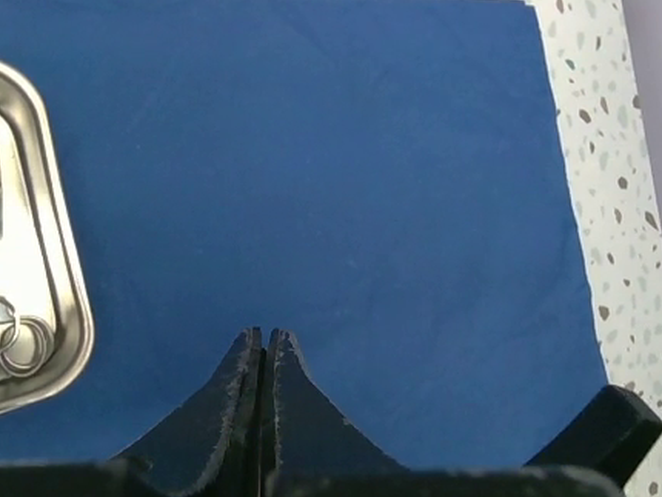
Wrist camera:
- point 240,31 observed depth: 0.392 meters
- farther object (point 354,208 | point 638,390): point 638,390
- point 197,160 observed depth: 0.367 meters
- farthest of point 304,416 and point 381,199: point 381,199
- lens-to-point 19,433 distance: 0.297 meters
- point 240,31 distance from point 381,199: 0.156 meters
